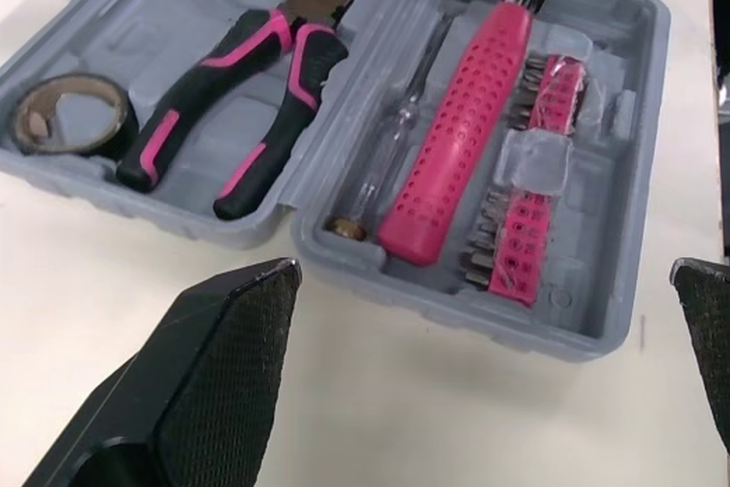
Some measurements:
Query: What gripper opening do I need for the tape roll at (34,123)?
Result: 44 mm
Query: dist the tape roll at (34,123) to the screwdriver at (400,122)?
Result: 140 mm
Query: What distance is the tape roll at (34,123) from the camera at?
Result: 205 mm
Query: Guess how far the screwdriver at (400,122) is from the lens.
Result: 231 mm
